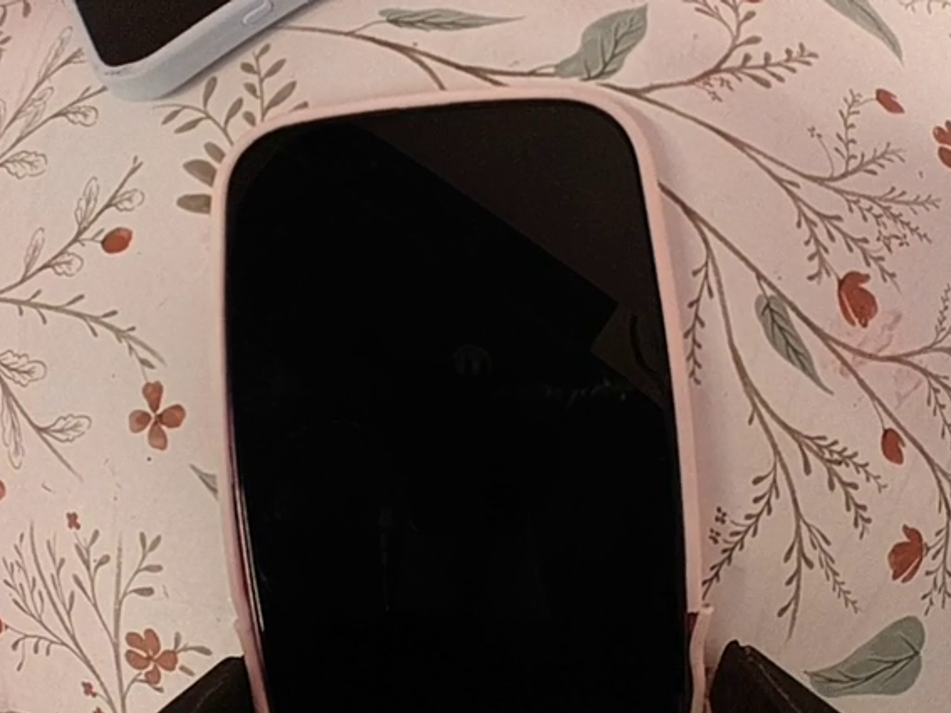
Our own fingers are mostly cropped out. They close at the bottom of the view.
Query: how much to nudge the hand left or right for the pink phone case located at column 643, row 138
[cm] Reply in plain English.
Result: Should be 2.9 cm right.
Query: According to the camera on the gripper, do we move up or down to point at the pink phone case? Reply in plain English.
Result: The answer is up.
Query: remaining end effector advance to the pink phone case in cm? Reply in plain English.
Result: Roughly 4.6 cm ahead of the tips.
